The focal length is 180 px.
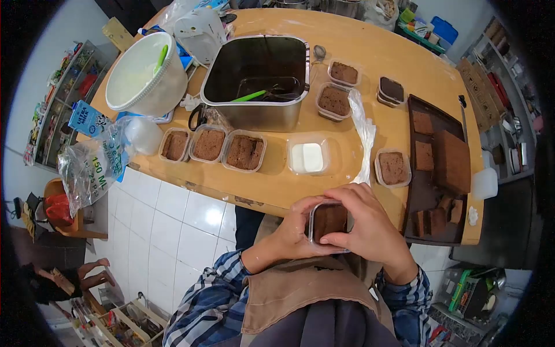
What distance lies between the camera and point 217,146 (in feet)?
1.092

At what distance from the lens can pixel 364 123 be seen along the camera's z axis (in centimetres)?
29.4

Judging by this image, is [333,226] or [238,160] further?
[238,160]

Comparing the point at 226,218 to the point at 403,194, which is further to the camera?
the point at 226,218

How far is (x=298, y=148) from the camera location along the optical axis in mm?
353

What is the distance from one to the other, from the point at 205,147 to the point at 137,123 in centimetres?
20.3

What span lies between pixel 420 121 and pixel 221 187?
1.672 feet

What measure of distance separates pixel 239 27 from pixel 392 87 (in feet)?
1.704

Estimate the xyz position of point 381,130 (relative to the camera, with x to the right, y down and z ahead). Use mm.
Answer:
(241, -104, 352)

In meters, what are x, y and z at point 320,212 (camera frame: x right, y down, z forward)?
(0.066, 0.058, 0.264)

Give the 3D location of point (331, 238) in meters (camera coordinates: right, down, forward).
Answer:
(0.075, 0.090, 0.230)

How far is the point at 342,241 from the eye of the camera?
214 mm

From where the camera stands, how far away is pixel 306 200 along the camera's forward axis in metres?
0.226

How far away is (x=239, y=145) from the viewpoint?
0.329 m

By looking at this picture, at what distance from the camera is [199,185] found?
1.182ft

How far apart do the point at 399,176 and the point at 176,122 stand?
0.532 metres

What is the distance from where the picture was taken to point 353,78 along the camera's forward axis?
0.335 meters

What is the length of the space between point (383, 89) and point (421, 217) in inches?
11.79

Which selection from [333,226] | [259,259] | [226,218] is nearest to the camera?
[333,226]

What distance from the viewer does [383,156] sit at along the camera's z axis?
298mm

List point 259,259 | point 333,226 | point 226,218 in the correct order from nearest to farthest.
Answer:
point 333,226
point 259,259
point 226,218

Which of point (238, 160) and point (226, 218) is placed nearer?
point (238, 160)

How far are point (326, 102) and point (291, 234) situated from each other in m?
0.259
